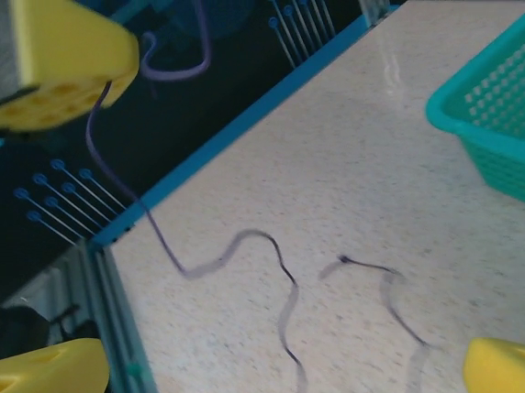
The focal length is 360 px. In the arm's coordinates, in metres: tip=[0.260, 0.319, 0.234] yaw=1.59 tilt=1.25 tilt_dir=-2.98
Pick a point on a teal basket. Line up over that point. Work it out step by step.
Teal basket: at (507, 103)
Where the gripper would land: below the image
Offset right in the image ≈ 0.165 m
Offset up in the image ≈ 0.272 m
Image right, in the arm's axes = (cos(yaw), sin(yaw)) = (cos(1.59), sin(1.59)) = (-0.019, 1.000)
Image up, in the arm's axes = (-sin(yaw), cos(yaw)) = (-1.000, -0.019)
Move = offset right · image right + offset up · image up = 0.165 · (-0.019, 1.000) + 0.272 · (-1.000, -0.019) = (-0.275, 0.160) m
Goal = tip + move = (0.260, 0.319) + (-0.275, 0.160) = (-0.015, 0.479) m
Distance to move = √((-0.275)² + 0.160²) = 0.318 m
Already lined up (within 0.02 m)? 0.318 ≥ 0.02, so no
